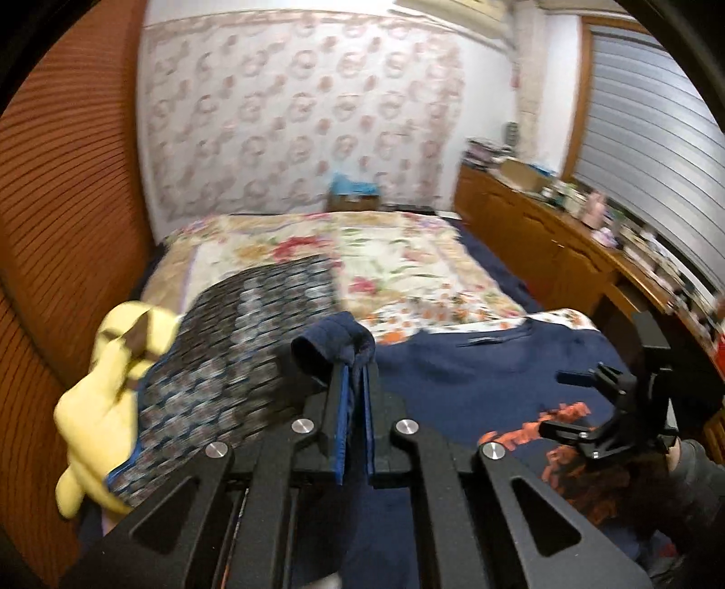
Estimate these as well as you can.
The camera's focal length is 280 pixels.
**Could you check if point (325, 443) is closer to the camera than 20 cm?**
yes

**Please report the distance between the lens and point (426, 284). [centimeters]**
91.6 cm

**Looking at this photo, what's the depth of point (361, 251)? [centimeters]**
104.5 cm

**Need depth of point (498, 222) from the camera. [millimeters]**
1642 mm

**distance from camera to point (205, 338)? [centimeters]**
22.5 cm

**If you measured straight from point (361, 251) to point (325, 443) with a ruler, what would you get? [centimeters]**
100.1 cm

